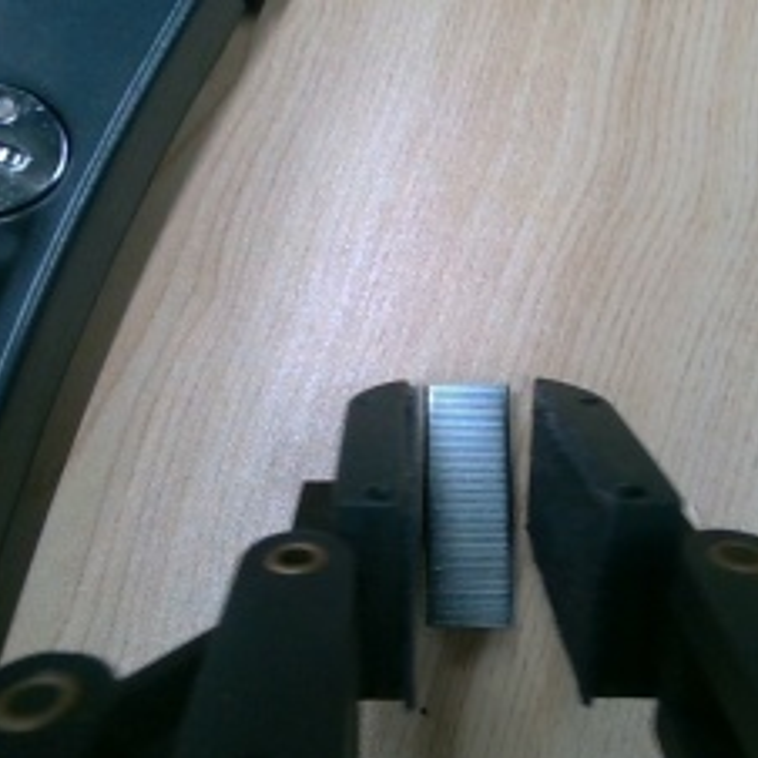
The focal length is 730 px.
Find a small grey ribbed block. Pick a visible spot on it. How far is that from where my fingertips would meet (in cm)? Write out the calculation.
Where the fingertips would meet: at (459, 450), depth ≈ 11.4 cm
Small grey ribbed block: at (467, 410), depth ≈ 9.7 cm
Ahead = object depth - fingertip depth = 9.7 - 11.4 = -1.7 cm
Right of the fingertips ≈ 0.0 cm
Down from the fingertips ≈ -0.6 cm
Straight-line distance = sqrt(ahead^2 + right^2 + down^2) = sqrt((-1.7)^2 + 0.0^2 + (-0.6)^2) = 1.8 cm
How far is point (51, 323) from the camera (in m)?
0.113
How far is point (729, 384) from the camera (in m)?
0.114
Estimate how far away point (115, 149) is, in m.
0.115
